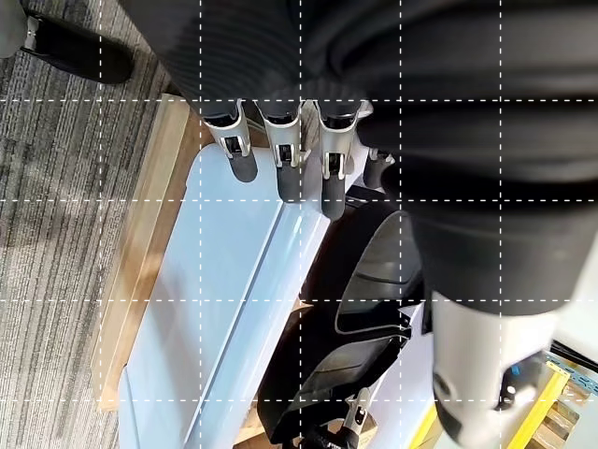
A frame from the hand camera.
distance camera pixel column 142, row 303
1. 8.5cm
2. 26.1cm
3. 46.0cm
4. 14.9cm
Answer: 3. 46.0cm
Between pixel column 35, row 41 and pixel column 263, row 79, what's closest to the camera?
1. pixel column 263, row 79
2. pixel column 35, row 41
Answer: 1. pixel column 263, row 79
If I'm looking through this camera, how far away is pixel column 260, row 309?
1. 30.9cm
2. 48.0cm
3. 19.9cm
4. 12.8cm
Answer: 3. 19.9cm
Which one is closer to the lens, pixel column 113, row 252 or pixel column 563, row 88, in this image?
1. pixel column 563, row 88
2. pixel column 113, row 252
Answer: 1. pixel column 563, row 88
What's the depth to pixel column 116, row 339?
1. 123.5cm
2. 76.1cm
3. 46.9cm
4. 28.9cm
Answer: 3. 46.9cm
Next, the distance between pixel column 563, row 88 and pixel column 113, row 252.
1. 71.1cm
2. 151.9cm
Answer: 1. 71.1cm
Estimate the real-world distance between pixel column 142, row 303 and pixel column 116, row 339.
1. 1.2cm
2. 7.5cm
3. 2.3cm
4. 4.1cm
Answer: 2. 7.5cm
